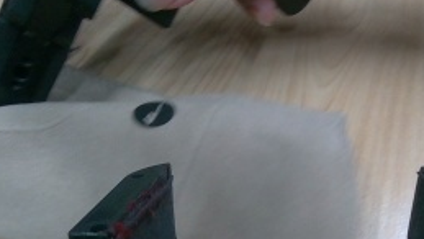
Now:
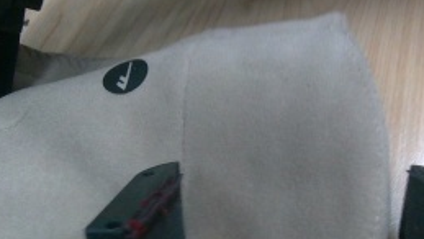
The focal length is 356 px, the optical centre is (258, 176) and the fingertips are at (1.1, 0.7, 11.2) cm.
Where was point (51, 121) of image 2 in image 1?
[76, 136]
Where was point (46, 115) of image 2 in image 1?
[73, 129]
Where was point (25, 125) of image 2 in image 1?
[51, 133]
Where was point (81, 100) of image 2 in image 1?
[108, 124]
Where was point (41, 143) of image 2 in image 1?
[61, 152]
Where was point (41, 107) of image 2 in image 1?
[70, 121]
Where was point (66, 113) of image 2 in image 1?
[91, 132]
